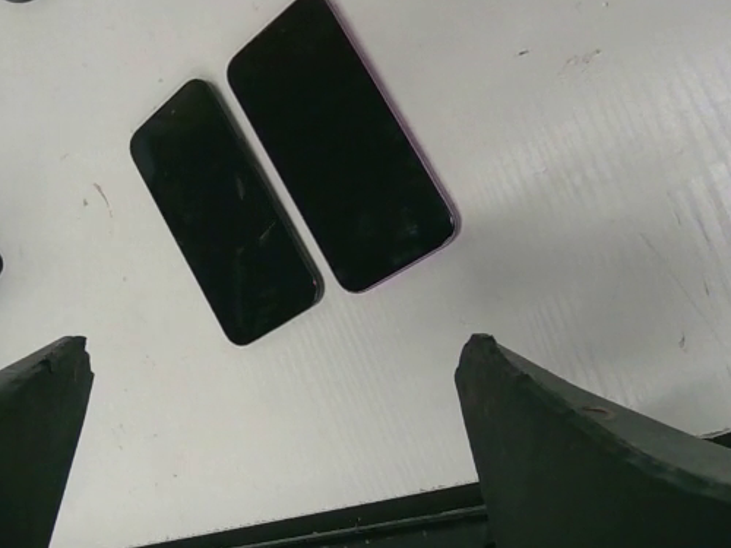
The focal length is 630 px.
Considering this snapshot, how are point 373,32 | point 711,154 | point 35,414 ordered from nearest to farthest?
point 35,414 < point 711,154 < point 373,32

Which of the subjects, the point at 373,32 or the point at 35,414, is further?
the point at 373,32

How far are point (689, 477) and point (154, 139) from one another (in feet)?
1.140

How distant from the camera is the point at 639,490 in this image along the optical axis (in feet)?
0.291

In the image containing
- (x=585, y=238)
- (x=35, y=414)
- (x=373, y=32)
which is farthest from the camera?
(x=373, y=32)

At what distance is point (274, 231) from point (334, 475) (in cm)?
14.1

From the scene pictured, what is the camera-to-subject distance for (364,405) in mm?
342

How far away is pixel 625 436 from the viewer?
0.317 ft

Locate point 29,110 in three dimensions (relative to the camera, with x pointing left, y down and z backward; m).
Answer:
(0.237, -0.116, -0.417)

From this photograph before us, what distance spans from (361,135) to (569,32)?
10.1 cm

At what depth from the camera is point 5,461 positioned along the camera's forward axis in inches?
3.43

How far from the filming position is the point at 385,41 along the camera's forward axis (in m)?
0.314

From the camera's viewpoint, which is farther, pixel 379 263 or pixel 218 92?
pixel 218 92

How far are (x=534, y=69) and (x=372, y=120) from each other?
0.251ft

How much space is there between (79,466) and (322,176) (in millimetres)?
288

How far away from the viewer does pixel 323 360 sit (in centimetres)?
34.9

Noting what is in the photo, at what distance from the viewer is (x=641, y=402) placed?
29.1 cm

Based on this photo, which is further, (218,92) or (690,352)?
(218,92)

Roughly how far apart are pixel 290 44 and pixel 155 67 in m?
0.100

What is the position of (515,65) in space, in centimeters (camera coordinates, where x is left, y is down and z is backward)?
(-6.6, -9.4, -29.3)

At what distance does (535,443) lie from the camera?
11.6 cm

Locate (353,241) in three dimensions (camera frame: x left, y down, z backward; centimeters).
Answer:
(0.7, -1.7, -32.7)

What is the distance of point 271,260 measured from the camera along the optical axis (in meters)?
0.346
